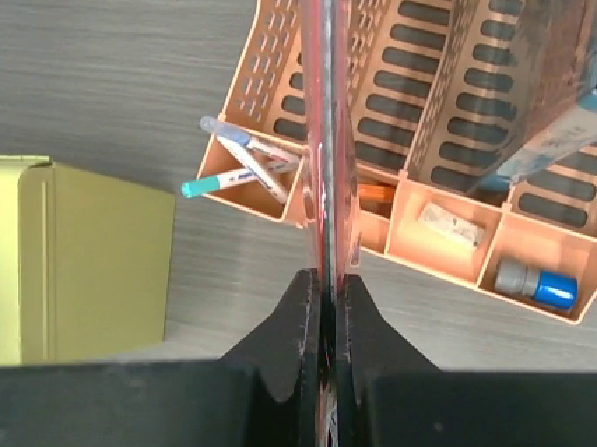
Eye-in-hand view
Estimate the camera's range to the red folder at 329,94. Tell me briefly.
=> The estimated depth of the red folder at 329,94 from the camera is 0.096 m.
Distance of the orange rack at 529,250 from the lens? Tell me briefly.
=> Measured from the camera, the orange rack at 529,250 is 0.455 m away.
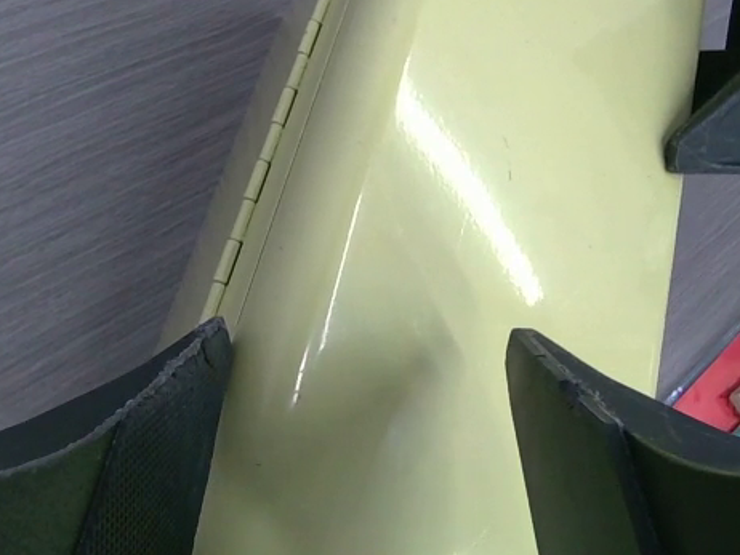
Estimate the camera's range to the glossy green panel at 484,191. Tell me briefly.
=> The estimated depth of the glossy green panel at 484,191 from the camera is 0.179 m.
Distance of point 133,459 from the lens? Tell me briefly.
=> Measured from the camera, point 133,459 is 0.091 m away.
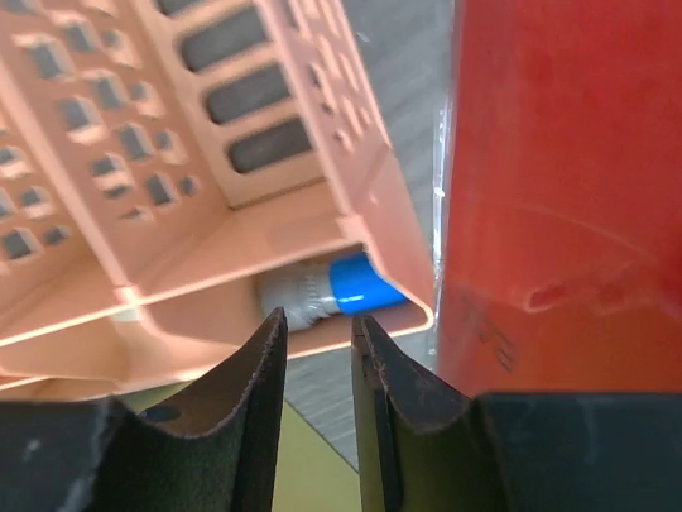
Estimate the camera's range to the red folder at 586,140. Tell me briefly.
=> The estimated depth of the red folder at 586,140 from the camera is 0.195 m.
Distance of point 3,157 from the lens? Tell me briefly.
=> Measured from the camera, point 3,157 is 0.218 m away.
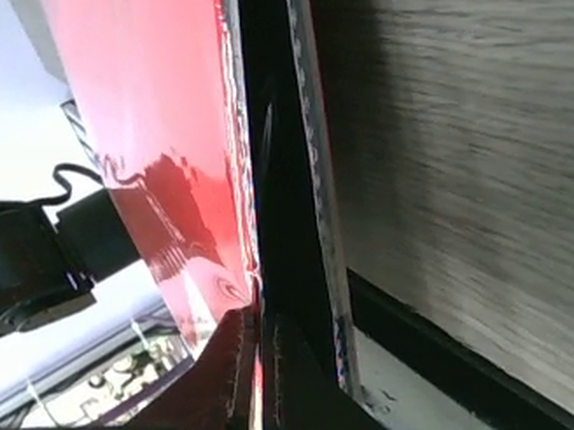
Estimate the camera's range to point 27,320. Tell me briefly.
=> The estimated depth of point 27,320 from the camera is 0.466 m.
Distance of point 403,23 from the lens? Tell me briefly.
=> Measured from the camera, point 403,23 is 0.123 m away.
